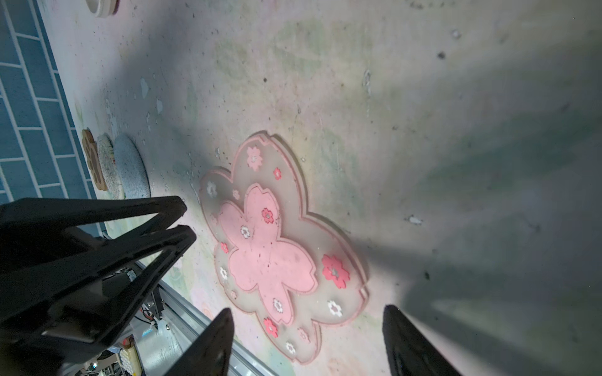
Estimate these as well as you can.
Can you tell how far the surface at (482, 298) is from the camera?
7.9 centimetres

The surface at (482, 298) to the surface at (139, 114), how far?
32.9 centimetres

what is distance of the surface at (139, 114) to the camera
24.3 centimetres

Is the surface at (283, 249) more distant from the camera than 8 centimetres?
yep

